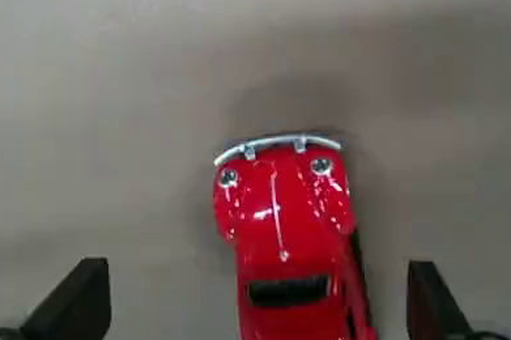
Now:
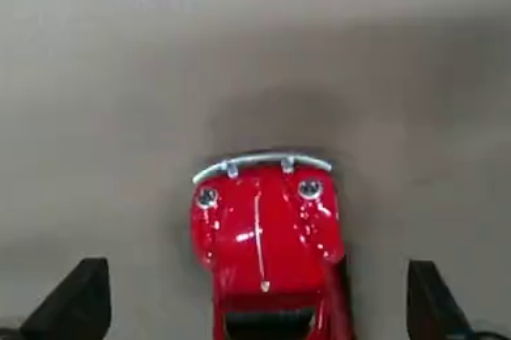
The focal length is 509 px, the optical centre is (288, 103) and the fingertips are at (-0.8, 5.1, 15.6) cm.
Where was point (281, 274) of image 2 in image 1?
[298, 247]
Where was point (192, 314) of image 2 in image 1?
[218, 290]
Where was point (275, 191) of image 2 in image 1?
[289, 170]
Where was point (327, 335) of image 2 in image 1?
[342, 301]
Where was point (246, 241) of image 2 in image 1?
[264, 217]
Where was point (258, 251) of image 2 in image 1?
[276, 226]
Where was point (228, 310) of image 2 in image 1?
[250, 279]
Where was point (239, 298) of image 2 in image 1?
[261, 268]
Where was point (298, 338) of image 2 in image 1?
[316, 302]
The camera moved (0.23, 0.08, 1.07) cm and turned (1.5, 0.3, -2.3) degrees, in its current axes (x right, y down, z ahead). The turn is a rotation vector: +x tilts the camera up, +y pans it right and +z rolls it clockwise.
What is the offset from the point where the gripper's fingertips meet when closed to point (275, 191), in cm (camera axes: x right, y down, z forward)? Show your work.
Same point in image 1: (289, 170)
Lens distortion: small
Corrected for the turn = (289, 170) rotated by (-1.5, -0.3, 2.3) degrees = (283, 184)
Parallax in x = 283 - 275 = 8 px, too small to triangulate
Depth ≈ 14.7 cm
Right of the camera = (x - centre x) · depth / focal length = (275 - 288) · 14.7 / 509 = -0.4 cm
Down from the camera = (y - centre y) · depth / focal length = (191 - 103) · 14.7 / 509 = 2.5 cm
Offset = (right, down, depth) - fingertips = (-0.4, 2.5, 14.7) - (-0.8, 5.1, 15.6) = (0.4, -2.6, -0.9) cm
Between the fingers? no
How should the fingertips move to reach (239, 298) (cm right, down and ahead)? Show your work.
Same point in image 1: (261, 268)
Lens distortion: small, but the parallax is too slight for a reliable depth
Depth ≈ 14.4 cm
Right of the camera = (x - centre x) · depth / focal length = (239 - 288) · 14.4 / 509 = -1.4 cm
Down from the camera = (y - centre y) · depth / focal length = (298 - 103) · 14.4 / 509 = 5.5 cm
Offset = (right, down, depth) - fingertips = (-1.4, 5.5, 14.4) - (-0.8, 5.1, 15.6) = (-0.6, 0.4, -1.2) cm
Between the fingers? yes
